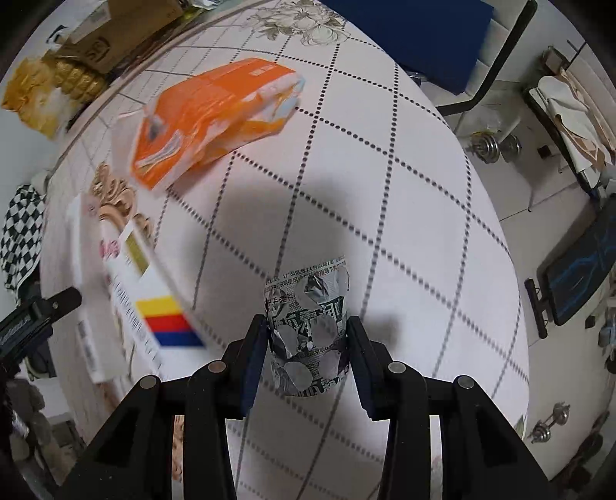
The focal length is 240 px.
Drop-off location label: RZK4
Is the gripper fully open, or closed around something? Closed around something
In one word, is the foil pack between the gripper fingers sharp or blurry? Sharp
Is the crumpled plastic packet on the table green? No, the crumpled plastic packet is mostly orange.
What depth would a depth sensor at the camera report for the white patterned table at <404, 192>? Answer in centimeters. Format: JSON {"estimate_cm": 15.6}
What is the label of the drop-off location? The drop-off location label is RZK4.
